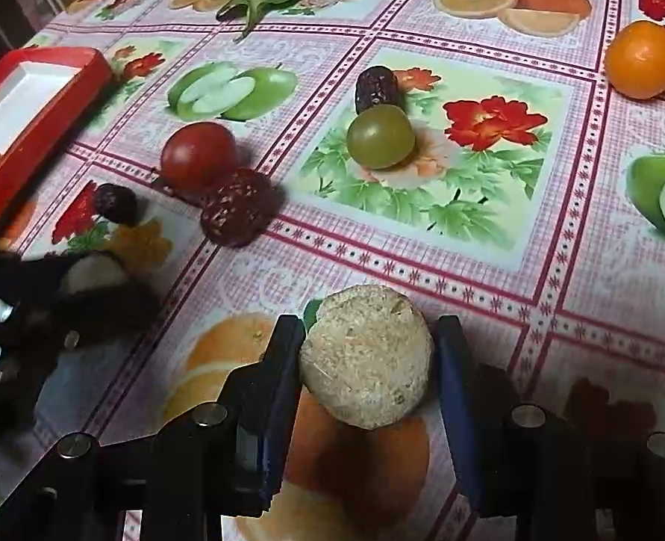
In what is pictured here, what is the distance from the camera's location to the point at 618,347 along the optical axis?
11.6cm

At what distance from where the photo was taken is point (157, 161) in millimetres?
213

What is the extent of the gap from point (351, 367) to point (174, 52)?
263 mm

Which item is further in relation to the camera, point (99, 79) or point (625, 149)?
point (99, 79)

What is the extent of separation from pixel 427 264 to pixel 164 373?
9.9cm

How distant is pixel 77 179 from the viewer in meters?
0.230

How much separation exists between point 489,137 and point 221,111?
13.1 cm

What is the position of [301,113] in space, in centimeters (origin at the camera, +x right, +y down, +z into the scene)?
(-1.5, -7.1, 20.0)

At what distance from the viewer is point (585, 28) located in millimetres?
185

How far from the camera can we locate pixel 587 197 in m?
0.142

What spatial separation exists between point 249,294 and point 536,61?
0.535 ft

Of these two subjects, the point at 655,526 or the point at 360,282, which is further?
the point at 360,282

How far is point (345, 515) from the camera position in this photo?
0.383 ft

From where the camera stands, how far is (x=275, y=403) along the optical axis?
89 millimetres

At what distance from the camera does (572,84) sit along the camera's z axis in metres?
0.170

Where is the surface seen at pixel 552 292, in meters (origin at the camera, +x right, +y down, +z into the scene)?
(0.068, 0.008, 0.131)

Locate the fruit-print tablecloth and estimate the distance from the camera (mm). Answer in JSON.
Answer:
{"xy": [628, 190], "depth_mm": 139}

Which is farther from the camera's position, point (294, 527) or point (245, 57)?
point (245, 57)
